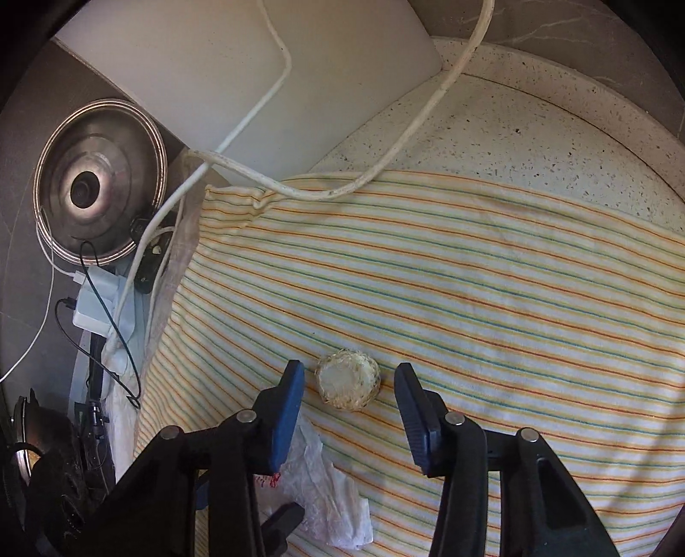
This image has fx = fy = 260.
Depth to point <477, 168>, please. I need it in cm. 15.7 cm
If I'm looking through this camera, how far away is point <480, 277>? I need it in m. 0.124 m
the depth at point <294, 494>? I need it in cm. 11.9 cm
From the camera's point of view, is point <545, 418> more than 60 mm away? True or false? true
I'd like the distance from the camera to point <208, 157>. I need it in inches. 5.1 in
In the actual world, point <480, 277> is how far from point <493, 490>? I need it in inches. 4.3 in
